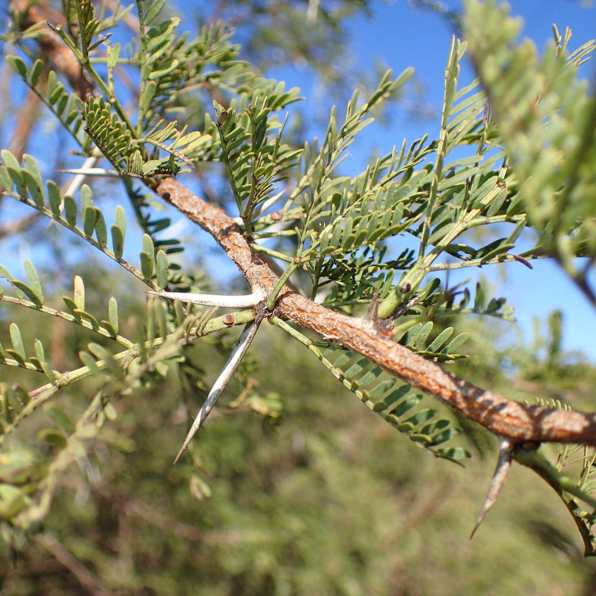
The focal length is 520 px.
Question: The white thorn at (222, 381) and the thorny branch at (411, 363): distance?
(A) 1.2 inches
(B) 0.4 inches
(C) 0.2 inches
(D) 0.7 inches
Answer: A

Question: From the image, estimate how long the white thorn at (222, 381) really is.
(A) 0.6 inches
(B) 0.4 inches
(C) 1.1 inches
(D) 0.2 inches
Answer: C

Question: Tell me how far into the scene the white thorn at (222, 381) sits, measured from the camera.
(A) 3.4 inches
(B) 5.6 inches
Answer: A

